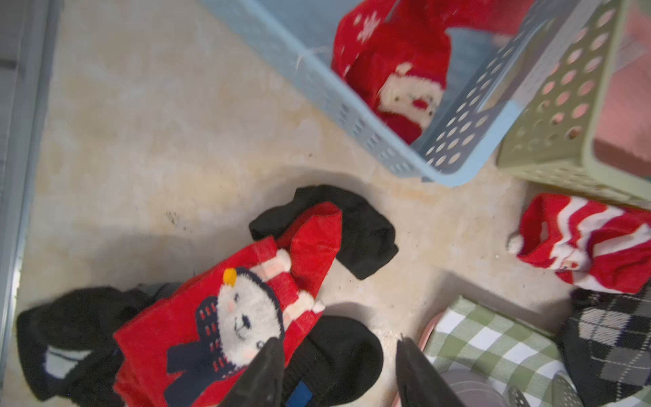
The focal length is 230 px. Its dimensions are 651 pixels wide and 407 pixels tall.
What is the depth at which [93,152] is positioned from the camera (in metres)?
0.18

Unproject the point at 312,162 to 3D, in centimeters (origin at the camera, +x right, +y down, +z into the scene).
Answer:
(-2.0, -4.5, 21.0)

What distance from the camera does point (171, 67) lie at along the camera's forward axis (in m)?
0.19

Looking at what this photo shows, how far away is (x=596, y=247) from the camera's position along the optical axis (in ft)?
0.72

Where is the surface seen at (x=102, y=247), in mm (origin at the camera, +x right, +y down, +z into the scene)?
(-193, 25, 189)

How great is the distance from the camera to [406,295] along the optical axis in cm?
22.6

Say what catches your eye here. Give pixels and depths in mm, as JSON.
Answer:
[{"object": "red bear sock", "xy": [239, 317], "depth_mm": 154}]

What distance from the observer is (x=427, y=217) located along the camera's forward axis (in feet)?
0.74

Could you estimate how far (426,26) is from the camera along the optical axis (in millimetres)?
173

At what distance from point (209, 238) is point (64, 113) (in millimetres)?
142

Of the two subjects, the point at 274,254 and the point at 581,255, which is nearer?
the point at 274,254

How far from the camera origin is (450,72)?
216mm

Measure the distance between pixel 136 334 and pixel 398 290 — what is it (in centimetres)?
20.8

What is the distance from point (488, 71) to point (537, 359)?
26.8 cm

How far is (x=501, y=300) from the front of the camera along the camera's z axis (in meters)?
0.24

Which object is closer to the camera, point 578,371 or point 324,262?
point 324,262

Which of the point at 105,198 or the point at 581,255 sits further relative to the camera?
the point at 581,255

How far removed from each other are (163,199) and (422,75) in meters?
0.24
